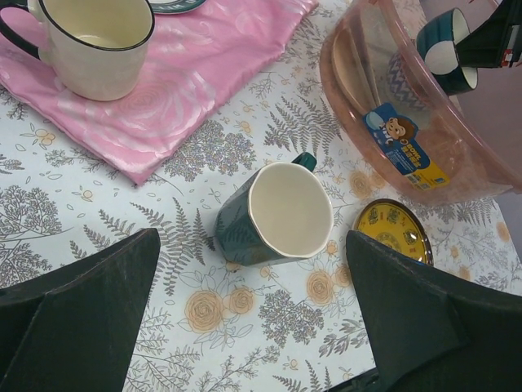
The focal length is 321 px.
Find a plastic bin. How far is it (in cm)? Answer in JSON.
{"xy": [457, 163], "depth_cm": 38.8}
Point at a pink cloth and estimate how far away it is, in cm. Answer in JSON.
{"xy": [197, 73], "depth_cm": 37.9}
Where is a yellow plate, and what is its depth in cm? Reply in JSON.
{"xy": [392, 229], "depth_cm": 45.9}
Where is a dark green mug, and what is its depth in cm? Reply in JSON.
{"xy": [285, 211], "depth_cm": 27.5}
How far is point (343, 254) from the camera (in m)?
0.419
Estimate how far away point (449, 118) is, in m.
0.350
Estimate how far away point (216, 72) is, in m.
0.389
